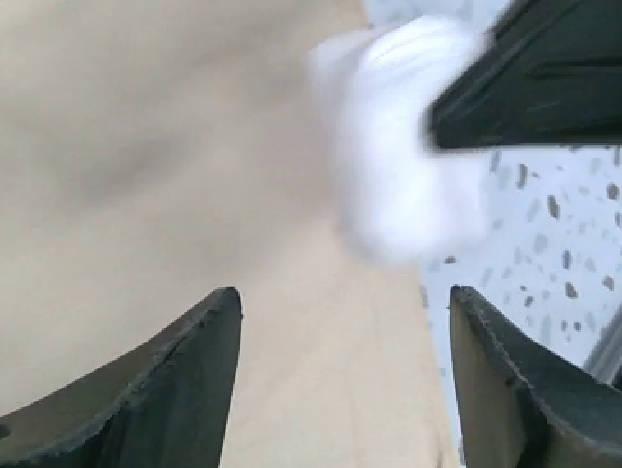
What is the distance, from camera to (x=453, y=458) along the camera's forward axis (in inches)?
15.99

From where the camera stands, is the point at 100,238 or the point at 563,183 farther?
the point at 563,183

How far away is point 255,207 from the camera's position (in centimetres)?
31.4

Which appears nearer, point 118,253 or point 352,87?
point 352,87

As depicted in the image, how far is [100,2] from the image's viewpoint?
267 millimetres

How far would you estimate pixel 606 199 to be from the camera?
1.744ft

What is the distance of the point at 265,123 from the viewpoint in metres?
0.316

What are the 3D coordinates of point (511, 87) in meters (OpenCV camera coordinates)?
(0.059, -0.043, 0.183)

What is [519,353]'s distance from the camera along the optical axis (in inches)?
3.89

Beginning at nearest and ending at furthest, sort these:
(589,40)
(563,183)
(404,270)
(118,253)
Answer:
(589,40)
(118,253)
(404,270)
(563,183)

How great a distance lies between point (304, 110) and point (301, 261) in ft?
0.255

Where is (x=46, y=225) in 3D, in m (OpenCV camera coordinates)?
(-0.101, -0.004, 0.259)

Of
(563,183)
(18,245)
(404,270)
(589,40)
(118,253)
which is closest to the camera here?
(589,40)

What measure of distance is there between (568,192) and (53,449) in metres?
0.488

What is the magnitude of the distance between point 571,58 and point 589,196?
36.8cm

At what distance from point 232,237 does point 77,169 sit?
75mm

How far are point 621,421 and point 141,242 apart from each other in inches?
9.29

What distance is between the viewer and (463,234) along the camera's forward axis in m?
0.202

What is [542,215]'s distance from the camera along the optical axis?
472 mm

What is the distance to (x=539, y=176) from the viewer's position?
18.45 inches

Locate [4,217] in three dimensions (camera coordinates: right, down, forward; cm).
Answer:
(-11.3, -0.7, 25.0)

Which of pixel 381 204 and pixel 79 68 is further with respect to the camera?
pixel 79 68

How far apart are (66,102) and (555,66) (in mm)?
187
